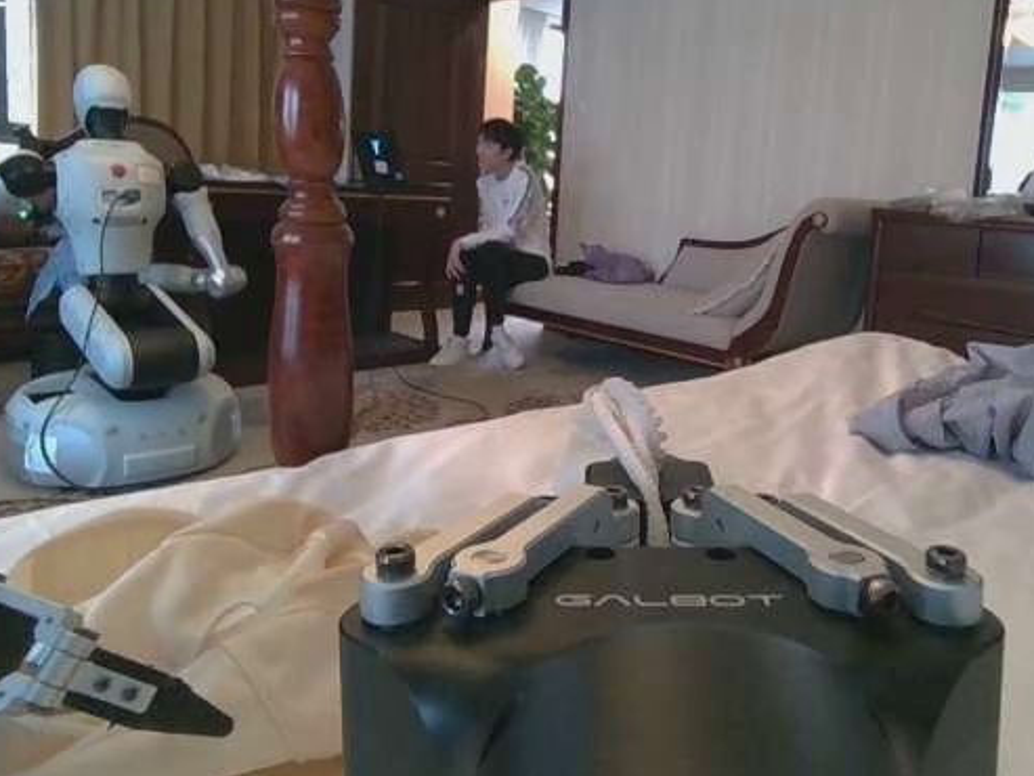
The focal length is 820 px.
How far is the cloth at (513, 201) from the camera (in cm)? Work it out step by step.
Actual size ≈ 40.0 cm
Opposite edges: (506, 242), (521, 162)
Apparent size = √((521 - 506)² + (242 - 162)²) = 81 px
Depth = focal length × actual size / apparent size = 820 × 40.0 / 81 = 404.9 cm
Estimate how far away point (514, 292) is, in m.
4.103
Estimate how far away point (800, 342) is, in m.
3.340
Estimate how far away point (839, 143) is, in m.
3.727
